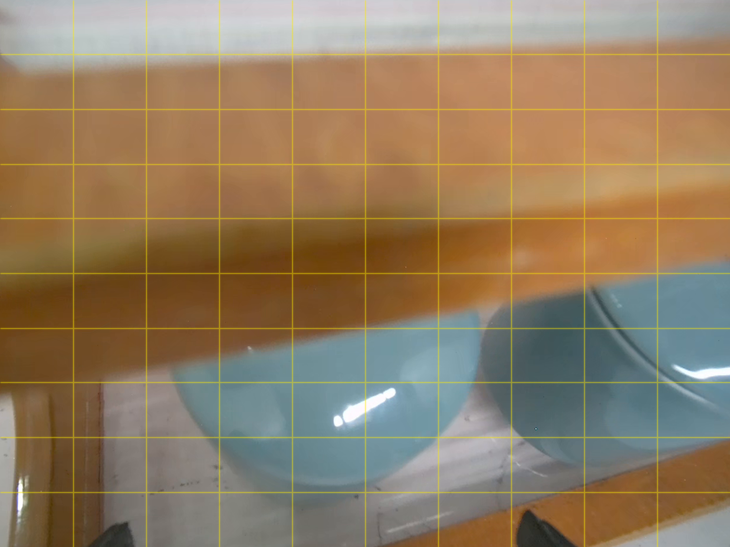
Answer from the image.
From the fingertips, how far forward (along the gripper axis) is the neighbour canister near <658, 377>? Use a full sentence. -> The forward offset of the neighbour canister near <658, 377> from the gripper's fingertips along the gripper's pointing direction is 2.1 cm.
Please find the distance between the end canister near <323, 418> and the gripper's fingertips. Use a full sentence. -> Measured from the fingertips, the end canister near <323, 418> is 3.7 cm away.
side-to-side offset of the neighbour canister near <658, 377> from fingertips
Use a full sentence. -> The left-right offset of the neighbour canister near <658, 377> with respect to the end effector is 8.3 cm to the right.
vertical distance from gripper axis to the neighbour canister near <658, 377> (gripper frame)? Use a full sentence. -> Viewed through the wrist-mounted camera, the neighbour canister near <658, 377> is displaced vertically from the gripper's boresight by 3.1 cm up.
